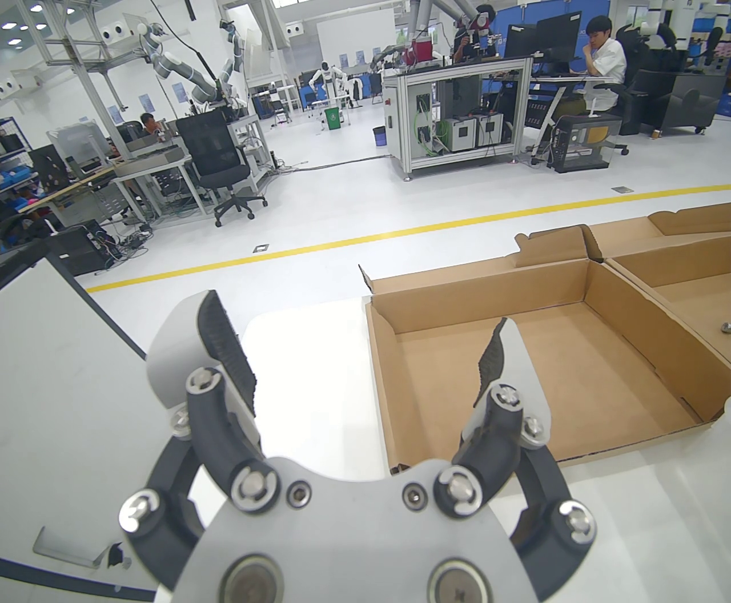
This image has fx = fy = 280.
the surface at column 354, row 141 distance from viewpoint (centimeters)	443
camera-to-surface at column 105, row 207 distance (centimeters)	300
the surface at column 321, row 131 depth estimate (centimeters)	537
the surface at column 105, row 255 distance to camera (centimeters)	262
